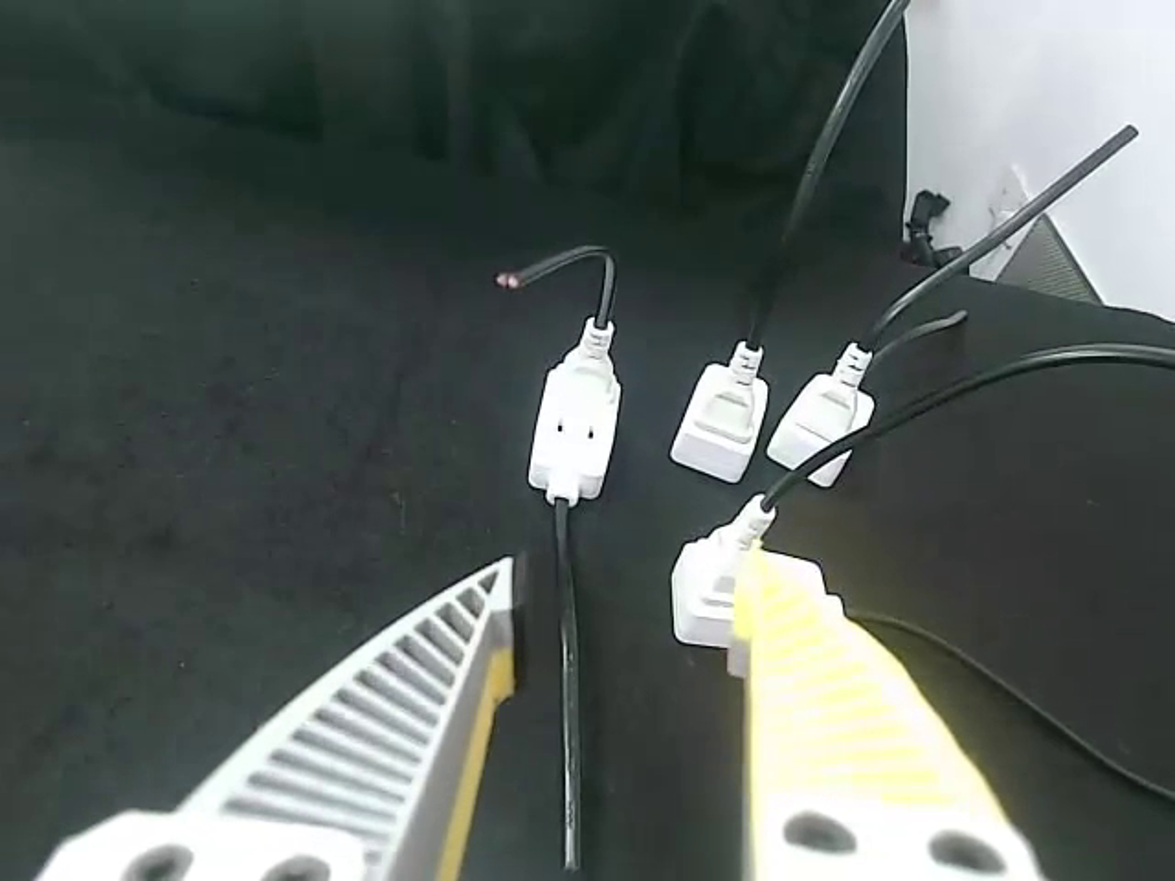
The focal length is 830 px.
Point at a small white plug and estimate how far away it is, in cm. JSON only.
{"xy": [720, 430], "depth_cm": 31.1}
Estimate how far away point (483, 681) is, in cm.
10.7
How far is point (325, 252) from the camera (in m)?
0.373
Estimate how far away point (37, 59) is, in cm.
44.2
